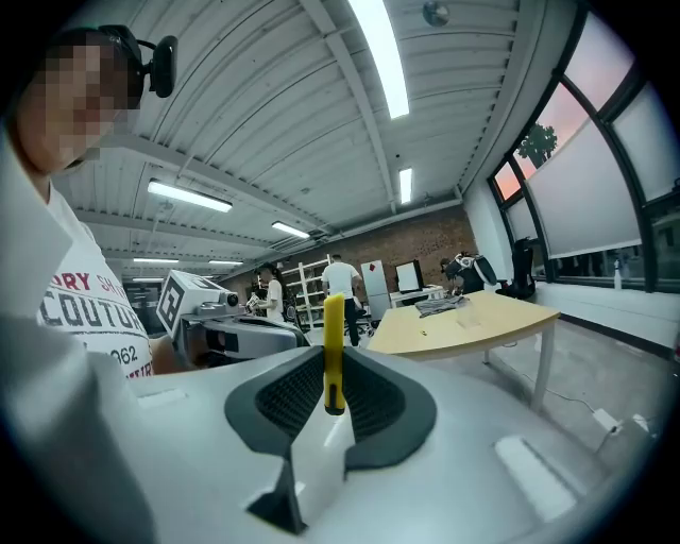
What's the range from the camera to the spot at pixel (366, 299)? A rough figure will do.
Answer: 485 cm from the camera.
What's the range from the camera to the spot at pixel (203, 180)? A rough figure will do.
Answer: 165 cm from the camera.
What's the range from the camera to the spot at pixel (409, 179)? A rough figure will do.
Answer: 235 cm from the camera.
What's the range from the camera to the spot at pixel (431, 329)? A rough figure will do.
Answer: 84 cm from the camera.
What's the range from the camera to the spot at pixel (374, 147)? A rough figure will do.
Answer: 181 cm from the camera.
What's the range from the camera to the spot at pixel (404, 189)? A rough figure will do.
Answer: 268 cm from the camera.
